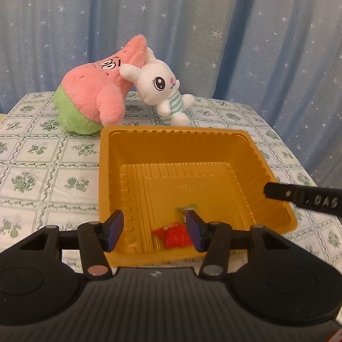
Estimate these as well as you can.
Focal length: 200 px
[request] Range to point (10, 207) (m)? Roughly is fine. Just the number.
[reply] 0.23
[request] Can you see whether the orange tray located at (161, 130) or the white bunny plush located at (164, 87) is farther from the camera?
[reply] white bunny plush
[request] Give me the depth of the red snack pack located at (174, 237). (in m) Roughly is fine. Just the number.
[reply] 0.23
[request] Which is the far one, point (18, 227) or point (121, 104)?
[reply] point (121, 104)
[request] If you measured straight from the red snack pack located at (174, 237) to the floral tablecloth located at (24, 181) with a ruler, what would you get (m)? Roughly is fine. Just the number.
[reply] 0.26
